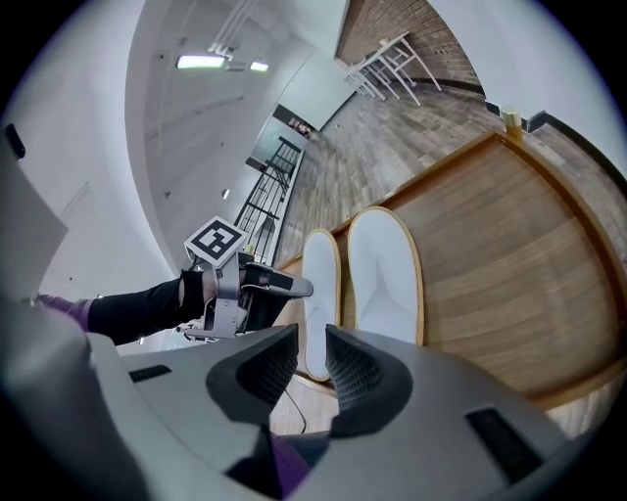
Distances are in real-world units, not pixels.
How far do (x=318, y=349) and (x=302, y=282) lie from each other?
120 millimetres

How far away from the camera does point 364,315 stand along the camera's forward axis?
0.190 metres

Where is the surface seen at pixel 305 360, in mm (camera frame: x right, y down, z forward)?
(-12, 194, 239)

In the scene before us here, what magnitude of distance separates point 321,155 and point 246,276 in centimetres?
396.8

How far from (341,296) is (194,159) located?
5.543m

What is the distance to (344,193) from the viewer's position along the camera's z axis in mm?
1694

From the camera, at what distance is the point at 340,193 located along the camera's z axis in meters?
1.779

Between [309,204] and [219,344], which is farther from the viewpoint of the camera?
[309,204]

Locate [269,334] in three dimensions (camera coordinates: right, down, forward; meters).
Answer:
(-0.026, 0.049, 0.084)

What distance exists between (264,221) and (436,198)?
11.798 ft

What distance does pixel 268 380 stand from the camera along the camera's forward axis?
68 mm

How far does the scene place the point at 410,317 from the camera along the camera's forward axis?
0.139 meters

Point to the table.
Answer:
[500,245]

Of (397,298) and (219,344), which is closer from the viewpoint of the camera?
(219,344)

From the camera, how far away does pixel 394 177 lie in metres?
1.104

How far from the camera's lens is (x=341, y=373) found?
82mm

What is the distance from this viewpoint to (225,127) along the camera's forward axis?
3603 millimetres

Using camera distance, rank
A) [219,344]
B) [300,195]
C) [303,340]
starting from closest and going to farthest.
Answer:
1. [219,344]
2. [303,340]
3. [300,195]
